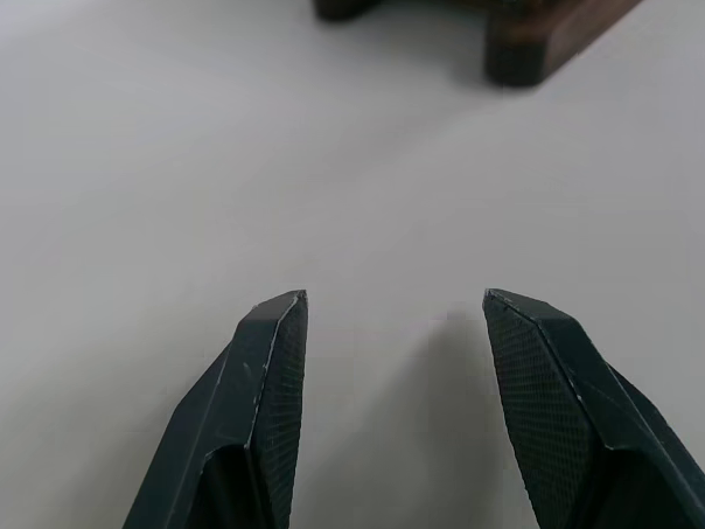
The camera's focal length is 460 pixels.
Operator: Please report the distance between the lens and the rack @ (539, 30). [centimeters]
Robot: 15.6 cm
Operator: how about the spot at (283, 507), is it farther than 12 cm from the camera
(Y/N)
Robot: N
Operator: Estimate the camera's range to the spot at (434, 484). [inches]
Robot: 3.5 in
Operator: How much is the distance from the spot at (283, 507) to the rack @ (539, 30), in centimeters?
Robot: 16.4 cm
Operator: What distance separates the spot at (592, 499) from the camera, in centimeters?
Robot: 6.2 cm
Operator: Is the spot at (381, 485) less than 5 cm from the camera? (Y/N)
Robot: N
